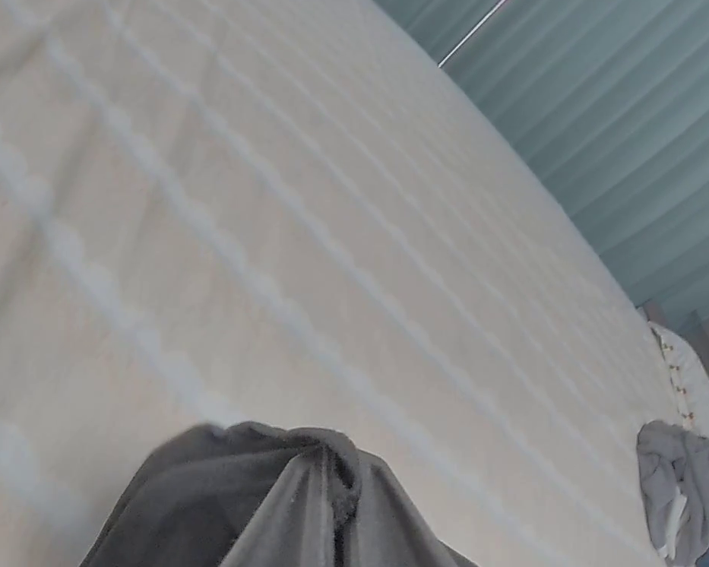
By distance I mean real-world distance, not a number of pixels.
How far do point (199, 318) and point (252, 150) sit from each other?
0.15 meters

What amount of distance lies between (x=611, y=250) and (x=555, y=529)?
4.998 feet

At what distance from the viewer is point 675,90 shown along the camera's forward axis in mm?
1084

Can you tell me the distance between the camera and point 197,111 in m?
0.27

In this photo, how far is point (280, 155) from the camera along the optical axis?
308mm

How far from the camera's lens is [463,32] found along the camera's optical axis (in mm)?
1276

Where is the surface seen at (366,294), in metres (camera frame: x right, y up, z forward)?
(0.009, -0.008, 0.293)

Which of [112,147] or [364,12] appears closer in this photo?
[112,147]

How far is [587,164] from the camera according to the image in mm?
1346

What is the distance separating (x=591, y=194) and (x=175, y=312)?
1623mm

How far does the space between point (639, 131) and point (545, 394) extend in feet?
4.43

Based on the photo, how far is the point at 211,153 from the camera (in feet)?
0.84

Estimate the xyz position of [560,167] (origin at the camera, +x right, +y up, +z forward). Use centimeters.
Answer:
(79.9, 43.6, 138.6)

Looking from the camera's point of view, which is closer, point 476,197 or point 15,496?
point 15,496

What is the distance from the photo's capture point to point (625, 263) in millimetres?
1489

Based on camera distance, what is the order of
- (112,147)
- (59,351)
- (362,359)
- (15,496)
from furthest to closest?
1. (362,359)
2. (112,147)
3. (59,351)
4. (15,496)

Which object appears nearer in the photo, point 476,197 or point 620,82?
point 476,197

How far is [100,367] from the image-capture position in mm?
150

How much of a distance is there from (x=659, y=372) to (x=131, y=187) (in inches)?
51.27

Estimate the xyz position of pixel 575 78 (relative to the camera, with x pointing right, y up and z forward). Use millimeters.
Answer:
(810, 726, 1211)

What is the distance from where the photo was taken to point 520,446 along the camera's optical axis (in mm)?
326

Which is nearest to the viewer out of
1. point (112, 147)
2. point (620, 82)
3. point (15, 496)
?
point (15, 496)

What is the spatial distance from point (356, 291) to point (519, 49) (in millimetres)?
1409
